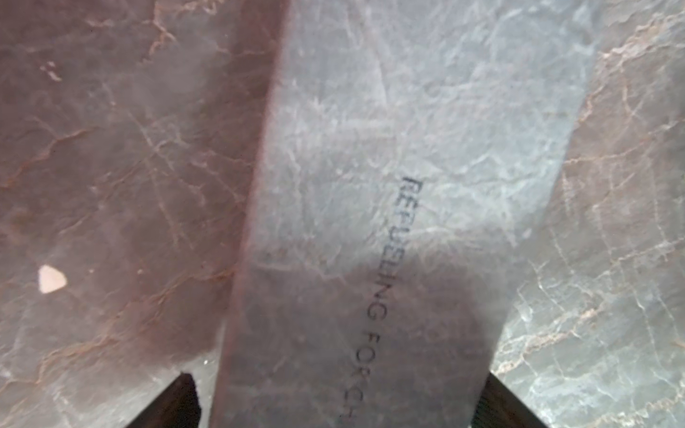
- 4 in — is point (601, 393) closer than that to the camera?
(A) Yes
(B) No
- B
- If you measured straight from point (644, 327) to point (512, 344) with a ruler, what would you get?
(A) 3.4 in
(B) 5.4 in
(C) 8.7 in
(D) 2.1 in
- D
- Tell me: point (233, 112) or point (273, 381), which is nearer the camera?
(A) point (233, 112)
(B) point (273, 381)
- B
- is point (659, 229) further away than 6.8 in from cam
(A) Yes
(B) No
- B
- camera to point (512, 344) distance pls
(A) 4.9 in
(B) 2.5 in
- A
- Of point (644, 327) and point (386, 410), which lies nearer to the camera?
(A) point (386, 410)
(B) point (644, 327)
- A
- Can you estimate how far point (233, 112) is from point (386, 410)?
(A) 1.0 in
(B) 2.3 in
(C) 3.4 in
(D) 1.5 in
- C
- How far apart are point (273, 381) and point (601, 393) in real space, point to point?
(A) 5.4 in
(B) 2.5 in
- A
